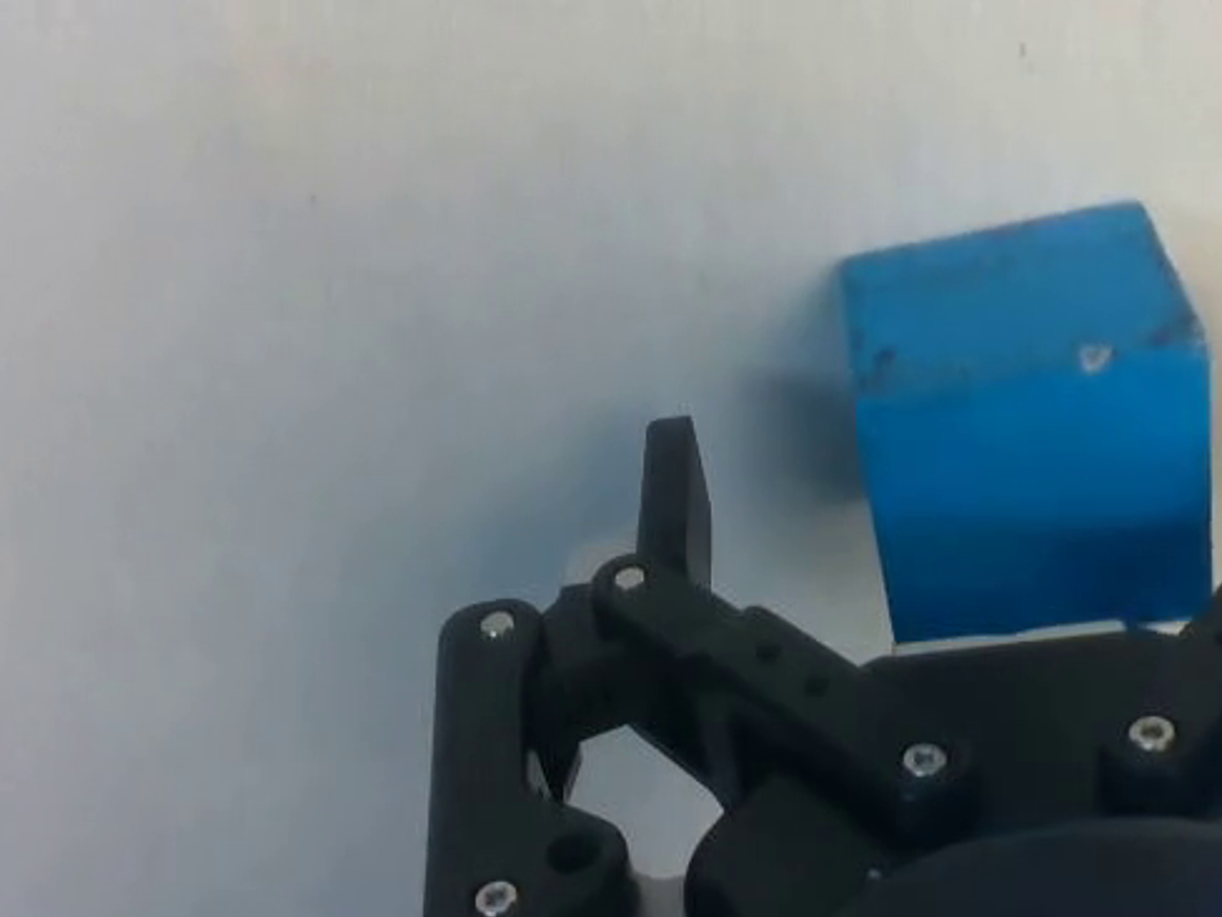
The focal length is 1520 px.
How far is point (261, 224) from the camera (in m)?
0.249
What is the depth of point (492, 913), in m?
0.143
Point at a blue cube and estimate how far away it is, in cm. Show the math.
Location: (1030, 417)
Opposite edges: (857, 446), (1210, 405)
Span in pixels = √((1210 − 857)² + (446 − 405)²) = 355 px
Physical span ≈ 5.0 cm
Depth = focal length × physical span ÷ span in pixels = 1520 × 5.0 ÷ 355 = 21.4 cm
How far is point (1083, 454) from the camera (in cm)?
21.9
